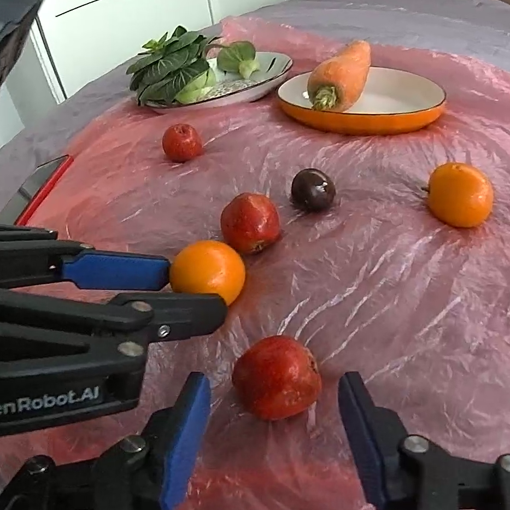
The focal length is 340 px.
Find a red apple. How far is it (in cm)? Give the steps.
Location: (277, 378)
Opposite edges: (237, 394), (316, 363)
Size in the image = √((316 - 237)² + (394 - 363)²) = 85 px
Physical size ≈ 3.4 cm
Depth = focal length × physical size / size in the image = 340 × 3.4 / 85 = 13.6 cm
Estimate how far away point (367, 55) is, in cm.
30.5
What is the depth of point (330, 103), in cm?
25.0
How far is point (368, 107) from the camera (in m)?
0.271
